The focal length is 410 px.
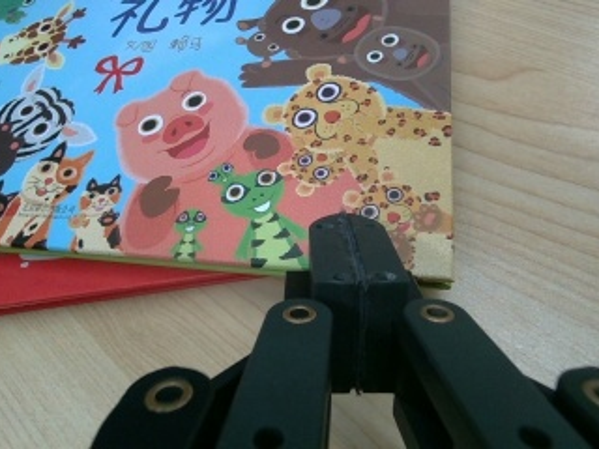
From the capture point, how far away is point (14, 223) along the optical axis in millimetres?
142

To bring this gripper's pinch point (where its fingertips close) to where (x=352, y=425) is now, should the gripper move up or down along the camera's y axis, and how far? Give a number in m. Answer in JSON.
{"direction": "down", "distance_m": 0.048}

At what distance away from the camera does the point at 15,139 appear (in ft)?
0.536

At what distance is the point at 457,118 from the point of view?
15.0cm

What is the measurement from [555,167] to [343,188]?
2.87 inches

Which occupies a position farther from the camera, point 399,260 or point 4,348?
point 4,348

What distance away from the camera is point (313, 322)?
6.6 centimetres

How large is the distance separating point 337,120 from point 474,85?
0.062m

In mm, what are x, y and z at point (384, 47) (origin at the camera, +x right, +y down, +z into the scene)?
(31, -64, 146)

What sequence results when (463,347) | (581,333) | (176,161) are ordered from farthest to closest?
(176,161) → (581,333) → (463,347)

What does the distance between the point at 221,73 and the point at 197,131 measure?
2.8cm

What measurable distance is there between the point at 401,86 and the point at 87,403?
0.143 meters

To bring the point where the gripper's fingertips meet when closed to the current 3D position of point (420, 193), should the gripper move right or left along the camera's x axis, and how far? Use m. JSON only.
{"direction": "right", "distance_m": 0.023}

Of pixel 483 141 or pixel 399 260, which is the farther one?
pixel 483 141

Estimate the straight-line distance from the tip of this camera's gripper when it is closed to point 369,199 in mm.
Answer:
17

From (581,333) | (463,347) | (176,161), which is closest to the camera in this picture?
(463,347)

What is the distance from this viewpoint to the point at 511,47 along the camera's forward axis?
16.0cm

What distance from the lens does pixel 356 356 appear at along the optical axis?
0.075 m

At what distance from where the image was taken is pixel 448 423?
53 mm

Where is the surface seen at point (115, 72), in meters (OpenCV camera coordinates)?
(-0.077, -0.064, 0.171)

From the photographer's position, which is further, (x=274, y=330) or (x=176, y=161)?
(x=176, y=161)

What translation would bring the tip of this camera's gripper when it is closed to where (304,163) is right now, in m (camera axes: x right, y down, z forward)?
(-0.010, -0.026, 0.017)

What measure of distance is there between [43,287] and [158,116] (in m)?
0.072

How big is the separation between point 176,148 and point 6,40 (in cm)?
13.1

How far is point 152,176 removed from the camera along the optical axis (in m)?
0.139

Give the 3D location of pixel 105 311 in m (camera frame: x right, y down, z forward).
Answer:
(-0.067, 0.030, 0.142)

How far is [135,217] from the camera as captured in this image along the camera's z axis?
0.132 metres
